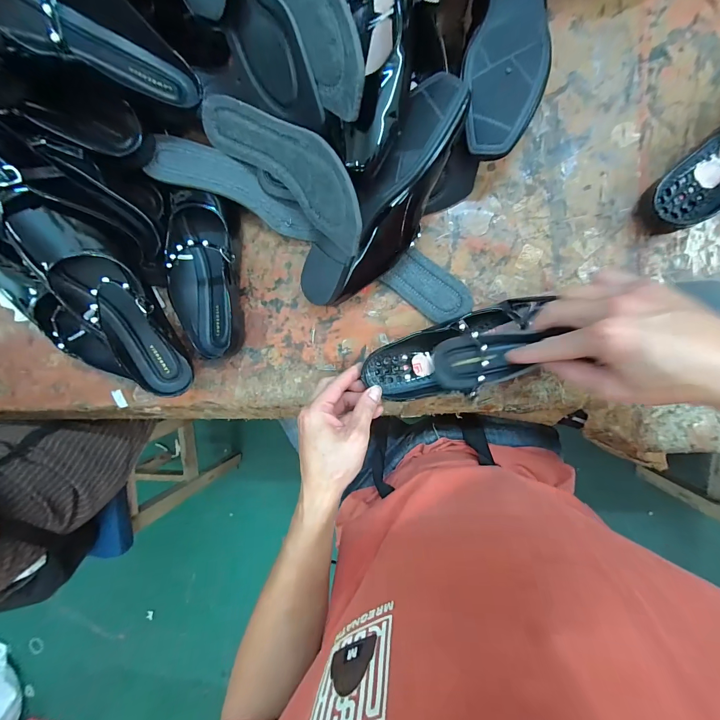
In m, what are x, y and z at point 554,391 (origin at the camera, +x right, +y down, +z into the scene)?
(0.217, 0.035, 0.368)

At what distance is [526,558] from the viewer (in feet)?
0.789

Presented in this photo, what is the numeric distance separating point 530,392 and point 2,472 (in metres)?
0.781

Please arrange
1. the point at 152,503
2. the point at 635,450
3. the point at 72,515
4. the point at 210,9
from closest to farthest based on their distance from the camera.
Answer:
the point at 210,9 → the point at 635,450 → the point at 72,515 → the point at 152,503

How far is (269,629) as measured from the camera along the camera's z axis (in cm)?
31.3

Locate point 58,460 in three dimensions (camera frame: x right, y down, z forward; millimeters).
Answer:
(-503, 168, 549)

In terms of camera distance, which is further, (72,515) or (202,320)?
(72,515)

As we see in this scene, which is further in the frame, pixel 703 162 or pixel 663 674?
pixel 703 162

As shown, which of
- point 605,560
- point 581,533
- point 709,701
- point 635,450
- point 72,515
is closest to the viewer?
point 709,701

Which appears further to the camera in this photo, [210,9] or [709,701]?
[210,9]

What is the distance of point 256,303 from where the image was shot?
417mm

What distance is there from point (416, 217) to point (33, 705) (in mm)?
2620

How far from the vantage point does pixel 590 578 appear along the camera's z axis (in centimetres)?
21.4

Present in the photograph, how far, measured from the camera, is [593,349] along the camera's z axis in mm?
244

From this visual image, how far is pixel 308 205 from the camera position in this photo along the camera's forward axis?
0.352m

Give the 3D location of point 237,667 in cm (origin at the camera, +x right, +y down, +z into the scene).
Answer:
(-11.7, 29.5, 31.5)

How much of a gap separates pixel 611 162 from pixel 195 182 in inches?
17.64

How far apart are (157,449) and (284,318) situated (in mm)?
1084

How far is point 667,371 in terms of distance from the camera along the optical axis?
0.724 feet

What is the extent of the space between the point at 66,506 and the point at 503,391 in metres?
0.724

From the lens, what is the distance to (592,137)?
345 mm

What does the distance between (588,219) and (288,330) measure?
0.357 meters

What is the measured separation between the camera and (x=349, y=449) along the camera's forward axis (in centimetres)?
32.3
